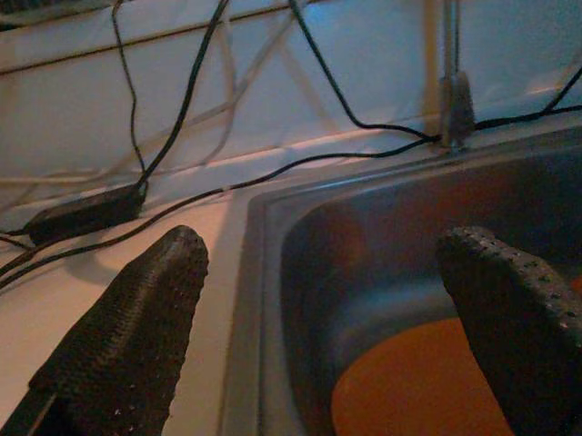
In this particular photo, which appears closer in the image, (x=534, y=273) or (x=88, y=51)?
(x=534, y=273)

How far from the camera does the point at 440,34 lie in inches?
16.35

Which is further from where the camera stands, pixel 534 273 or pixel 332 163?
pixel 332 163

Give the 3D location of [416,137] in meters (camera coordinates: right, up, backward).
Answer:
(0.160, 0.102, -0.475)

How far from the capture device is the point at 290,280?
32.4 centimetres

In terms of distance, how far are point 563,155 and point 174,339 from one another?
0.47 m

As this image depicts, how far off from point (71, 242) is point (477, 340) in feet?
1.52

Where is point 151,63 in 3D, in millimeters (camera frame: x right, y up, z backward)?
(-160, 174, -415)

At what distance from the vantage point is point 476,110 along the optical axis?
0.49 metres

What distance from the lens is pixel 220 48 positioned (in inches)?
16.18

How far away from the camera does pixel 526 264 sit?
0.07 metres

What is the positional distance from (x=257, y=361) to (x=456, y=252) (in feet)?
0.52

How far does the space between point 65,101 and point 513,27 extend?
545mm

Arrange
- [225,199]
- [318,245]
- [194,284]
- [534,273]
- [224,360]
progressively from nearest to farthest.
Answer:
[534,273] → [194,284] → [224,360] → [318,245] → [225,199]

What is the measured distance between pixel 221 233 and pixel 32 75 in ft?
0.95

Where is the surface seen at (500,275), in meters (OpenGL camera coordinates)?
(0.043, -0.012, -0.075)

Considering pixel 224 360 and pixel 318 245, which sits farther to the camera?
pixel 318 245

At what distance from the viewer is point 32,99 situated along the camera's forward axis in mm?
434

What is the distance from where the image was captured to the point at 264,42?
41.3cm

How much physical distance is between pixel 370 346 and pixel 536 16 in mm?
439

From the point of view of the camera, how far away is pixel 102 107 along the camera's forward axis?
438 mm

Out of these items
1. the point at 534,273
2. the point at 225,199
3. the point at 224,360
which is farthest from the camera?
the point at 225,199

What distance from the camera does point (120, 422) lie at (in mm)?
61
